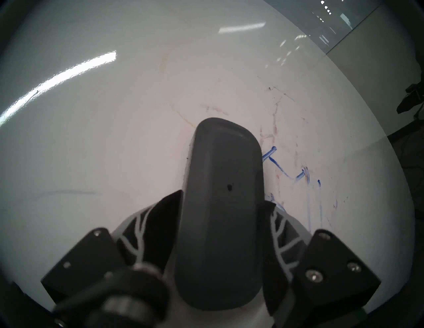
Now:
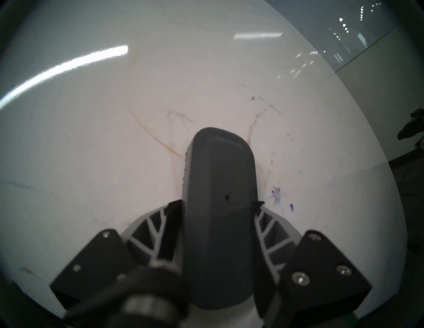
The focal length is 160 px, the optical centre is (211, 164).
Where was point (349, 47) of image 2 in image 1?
[335, 28]
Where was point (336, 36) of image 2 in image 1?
[320, 18]
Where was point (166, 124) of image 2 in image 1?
[205, 119]
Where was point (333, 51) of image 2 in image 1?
[319, 33]
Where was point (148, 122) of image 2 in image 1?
[190, 119]
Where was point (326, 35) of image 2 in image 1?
[311, 19]
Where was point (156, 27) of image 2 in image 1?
[170, 28]
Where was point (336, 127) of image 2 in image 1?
[339, 107]
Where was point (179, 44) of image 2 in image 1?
[195, 43]
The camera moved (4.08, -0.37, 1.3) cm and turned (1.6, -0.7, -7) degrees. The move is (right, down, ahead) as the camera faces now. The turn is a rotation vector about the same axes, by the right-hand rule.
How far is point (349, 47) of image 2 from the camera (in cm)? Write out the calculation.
In image 1: (335, 28)
Lens distortion: too large to triangulate
Depth by eye ≈ 115.1 cm
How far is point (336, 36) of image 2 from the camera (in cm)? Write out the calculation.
In image 1: (320, 18)
Lens distortion: too large to triangulate
Depth by eye ≈ 117.0 cm
